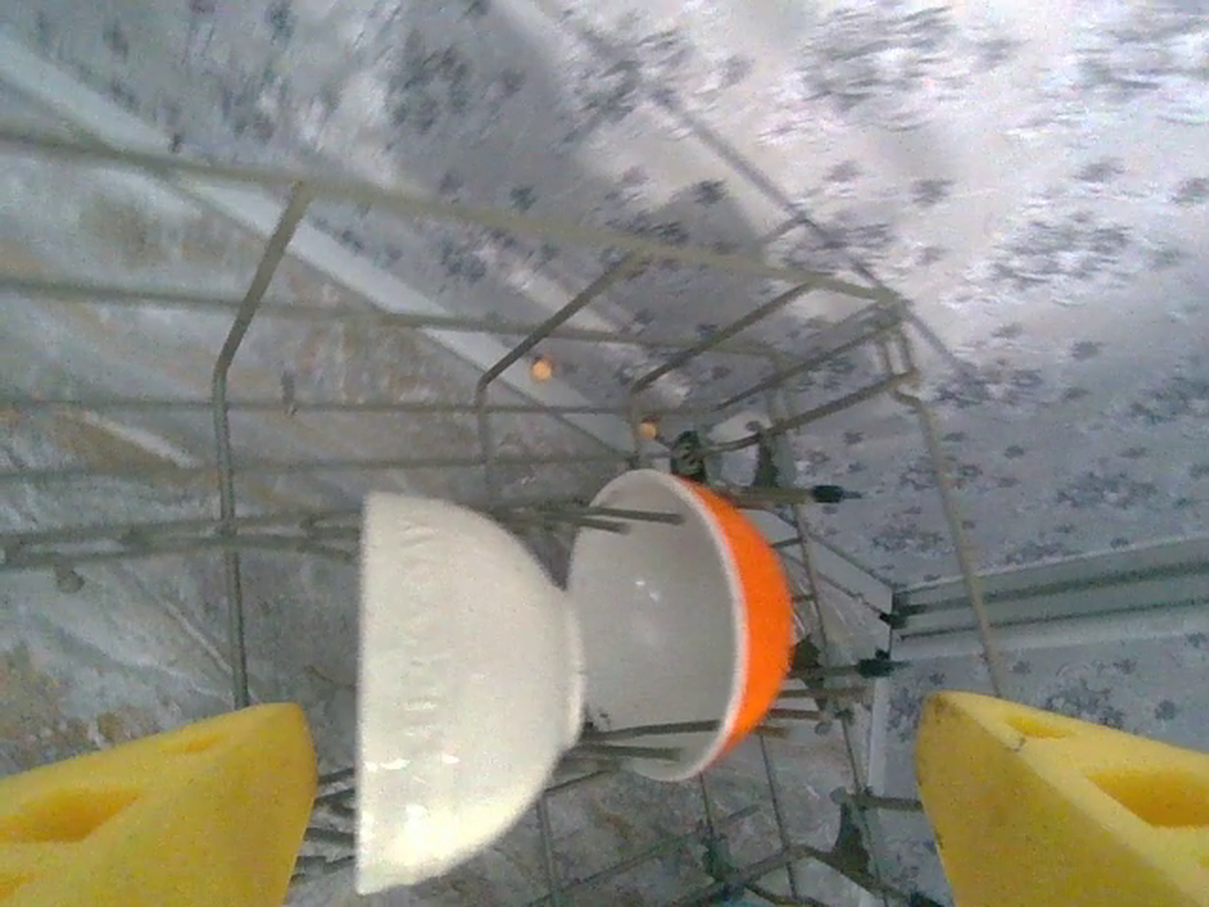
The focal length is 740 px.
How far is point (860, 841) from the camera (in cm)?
34.1
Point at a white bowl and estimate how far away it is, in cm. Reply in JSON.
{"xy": [473, 656], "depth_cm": 18.6}
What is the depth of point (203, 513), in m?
0.296
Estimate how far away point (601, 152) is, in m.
0.307
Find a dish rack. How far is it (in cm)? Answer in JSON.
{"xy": [312, 533], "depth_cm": 31.3}
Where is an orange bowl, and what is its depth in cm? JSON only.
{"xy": [686, 609], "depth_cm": 29.6}
